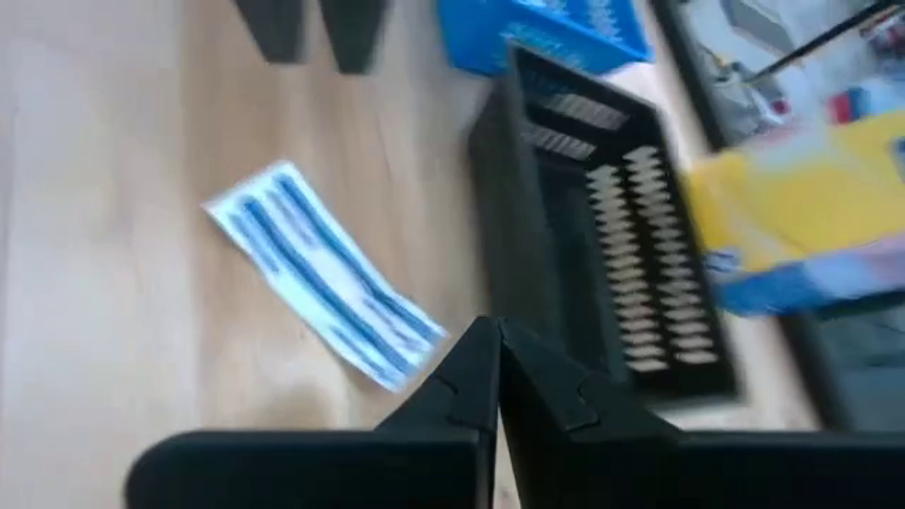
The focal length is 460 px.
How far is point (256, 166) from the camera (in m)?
0.167
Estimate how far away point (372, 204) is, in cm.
18.9
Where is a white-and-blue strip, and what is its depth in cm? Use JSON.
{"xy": [272, 214], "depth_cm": 16.4}
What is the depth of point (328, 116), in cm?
19.2
